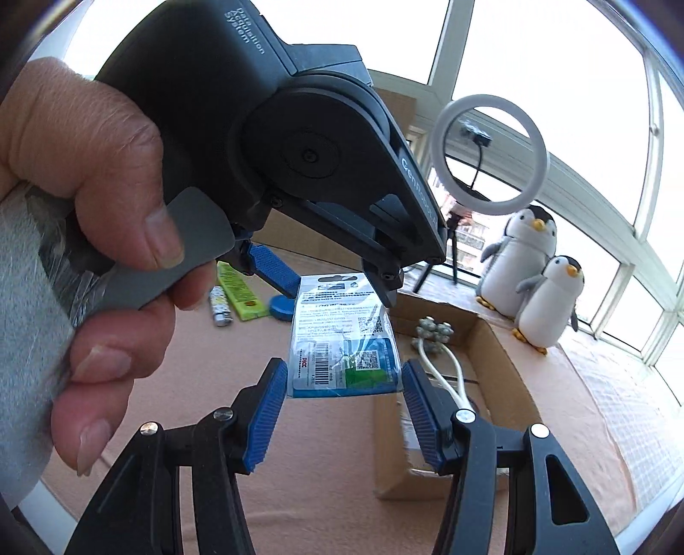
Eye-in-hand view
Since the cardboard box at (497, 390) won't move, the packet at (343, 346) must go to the right in the image to meet it.
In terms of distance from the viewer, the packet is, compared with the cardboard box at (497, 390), closer.
